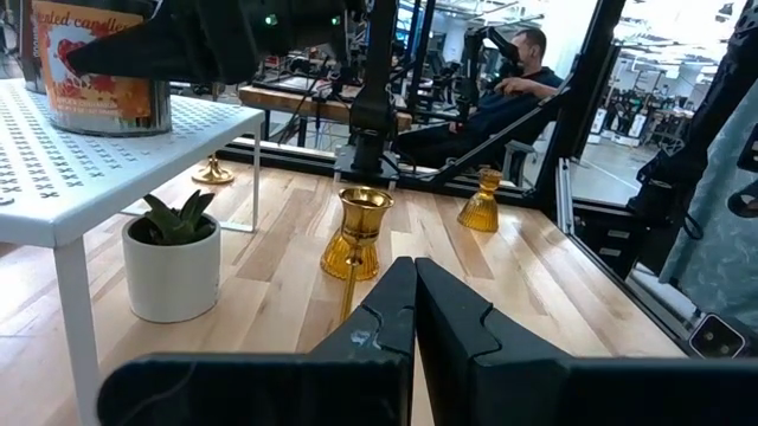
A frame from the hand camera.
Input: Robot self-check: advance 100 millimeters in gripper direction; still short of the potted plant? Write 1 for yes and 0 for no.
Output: 1
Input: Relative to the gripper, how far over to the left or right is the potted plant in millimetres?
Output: 189 millimeters left
